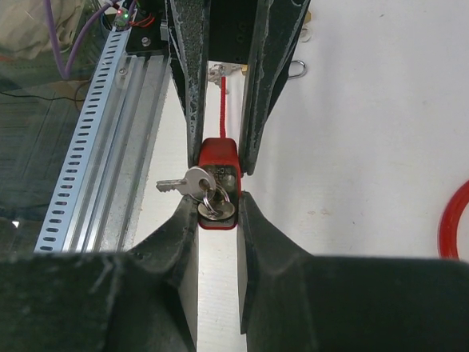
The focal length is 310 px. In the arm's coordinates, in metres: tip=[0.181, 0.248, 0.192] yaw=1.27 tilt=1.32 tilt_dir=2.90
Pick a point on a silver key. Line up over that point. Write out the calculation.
Silver key: at (198, 180)
Spot straight below the gripper: (220, 199)
Gap right in the picture ≈ -0.003 m
Gap up in the picture ≈ -0.001 m
Picture right, in the arm's axes = (cos(yaw), sin(yaw)) = (cos(1.27), sin(1.27)) = (0.296, 0.955)
Picture up, in the arm's axes = (-sin(yaw), cos(yaw)) = (-0.955, 0.296)
Move = gap right × picture right + gap up × picture up = -0.003 × (0.296, 0.955) + (-0.001) × (-0.955, 0.296) = (0.000, -0.003) m
Goal = tip + move = (0.181, 0.248) + (0.000, -0.003) = (0.181, 0.245) m
Distance to move = √(0.000² + (-0.003)²) = 0.003 m
Lined up already (within 0.02 m)? 0.003 < 0.02, so yes
